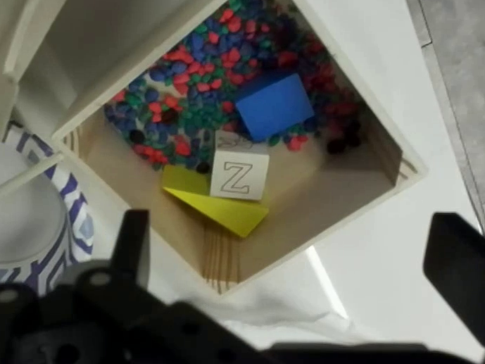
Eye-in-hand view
How far does the camera sit from the pale cube at (238, 175)? Answer in mm. Roughly is fine. -> 288 mm
distance from camera to the yellow wedge block at (221, 205)? Answer in mm. Roughly is fine. -> 300 mm
Which one is more in the foreground, the blue block at (274, 106) or the spot at (441, 275)? -> The spot at (441, 275)
